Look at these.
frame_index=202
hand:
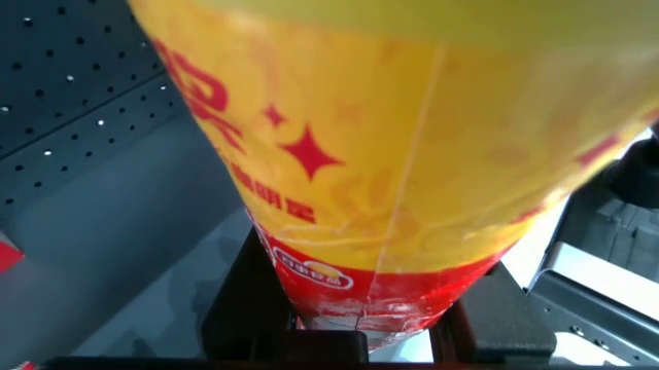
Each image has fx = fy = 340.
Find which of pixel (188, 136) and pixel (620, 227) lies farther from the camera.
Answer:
Pixel (620, 227).
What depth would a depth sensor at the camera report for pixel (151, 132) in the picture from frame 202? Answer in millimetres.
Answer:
Roughly 371 mm.
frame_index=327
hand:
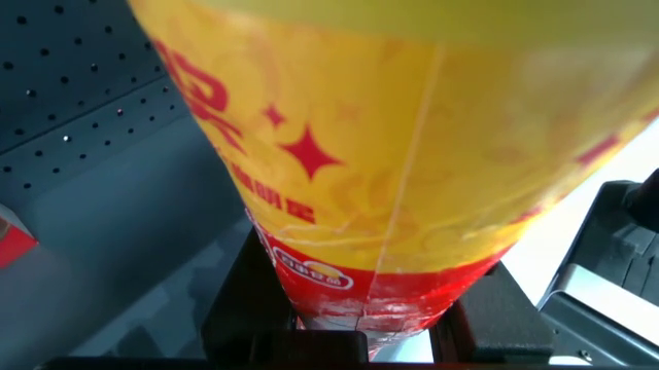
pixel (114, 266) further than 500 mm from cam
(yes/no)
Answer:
No.
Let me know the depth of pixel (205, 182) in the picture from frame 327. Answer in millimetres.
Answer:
Roughly 329 mm.
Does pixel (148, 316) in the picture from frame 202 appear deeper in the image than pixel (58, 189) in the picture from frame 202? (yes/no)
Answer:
No.
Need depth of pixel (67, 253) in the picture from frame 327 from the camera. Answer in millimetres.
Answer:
Roughly 273 mm.
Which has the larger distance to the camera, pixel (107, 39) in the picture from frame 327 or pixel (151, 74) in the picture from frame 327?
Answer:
Pixel (151, 74) in the picture from frame 327.
